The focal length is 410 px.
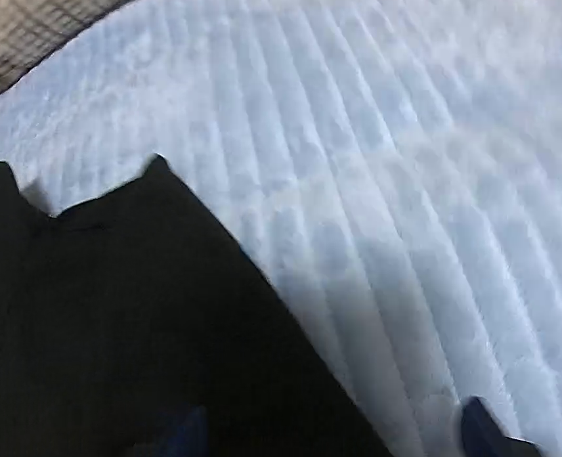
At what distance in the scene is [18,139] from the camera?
1.181 ft

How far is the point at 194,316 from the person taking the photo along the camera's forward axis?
18.2 centimetres

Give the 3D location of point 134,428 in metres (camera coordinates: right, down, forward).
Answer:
(-0.070, 0.088, 0.160)

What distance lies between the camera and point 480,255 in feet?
0.528

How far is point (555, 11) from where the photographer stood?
0.226 metres

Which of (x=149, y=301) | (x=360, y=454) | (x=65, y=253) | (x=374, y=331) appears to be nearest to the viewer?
(x=360, y=454)

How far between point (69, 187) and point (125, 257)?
116mm

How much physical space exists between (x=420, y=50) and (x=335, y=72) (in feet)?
0.189

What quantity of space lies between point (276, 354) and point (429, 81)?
0.584 feet

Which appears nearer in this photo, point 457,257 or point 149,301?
point 457,257

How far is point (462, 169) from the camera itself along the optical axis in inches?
7.21

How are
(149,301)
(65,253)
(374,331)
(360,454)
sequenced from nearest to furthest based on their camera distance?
1. (360,454)
2. (374,331)
3. (149,301)
4. (65,253)

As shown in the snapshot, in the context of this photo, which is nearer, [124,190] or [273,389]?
[273,389]

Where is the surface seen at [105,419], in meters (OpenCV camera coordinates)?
(-0.089, 0.088, 0.167)

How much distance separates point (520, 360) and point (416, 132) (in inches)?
4.97

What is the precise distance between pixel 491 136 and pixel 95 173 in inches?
10.27

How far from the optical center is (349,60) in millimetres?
245

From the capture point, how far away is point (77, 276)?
21.7 cm

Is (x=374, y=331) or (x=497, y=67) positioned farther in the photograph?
(x=497, y=67)

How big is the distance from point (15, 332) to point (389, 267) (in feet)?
0.758

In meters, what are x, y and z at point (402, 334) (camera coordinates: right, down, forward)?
(0.051, 0.044, 0.158)

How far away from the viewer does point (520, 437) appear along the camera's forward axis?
4.86 inches

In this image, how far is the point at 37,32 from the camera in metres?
0.359
